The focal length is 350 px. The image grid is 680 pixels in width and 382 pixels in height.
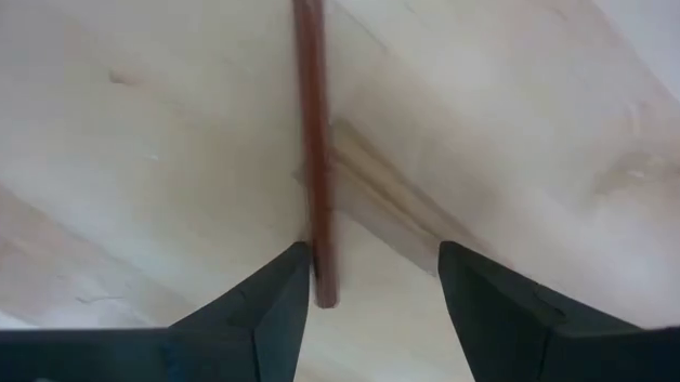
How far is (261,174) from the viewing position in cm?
9.5

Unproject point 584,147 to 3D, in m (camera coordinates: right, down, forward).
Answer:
(0.070, -0.012, 0.100)

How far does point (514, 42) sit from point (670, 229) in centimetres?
8.2

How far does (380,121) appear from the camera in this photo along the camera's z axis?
0.305 feet

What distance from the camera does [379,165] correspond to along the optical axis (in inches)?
3.79

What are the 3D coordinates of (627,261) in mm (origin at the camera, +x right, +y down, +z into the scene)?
(95, 23, 114)

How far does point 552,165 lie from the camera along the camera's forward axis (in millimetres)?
101

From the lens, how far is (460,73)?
0.09 metres

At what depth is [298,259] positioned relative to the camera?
0.09m

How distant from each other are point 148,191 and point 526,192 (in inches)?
4.19

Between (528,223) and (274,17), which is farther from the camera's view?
(528,223)

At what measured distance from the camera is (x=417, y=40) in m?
0.09

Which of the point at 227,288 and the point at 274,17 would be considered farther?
the point at 227,288

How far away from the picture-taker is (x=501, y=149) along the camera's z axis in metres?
0.10

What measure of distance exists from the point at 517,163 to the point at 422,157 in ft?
0.09

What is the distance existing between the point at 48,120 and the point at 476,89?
10.8 cm
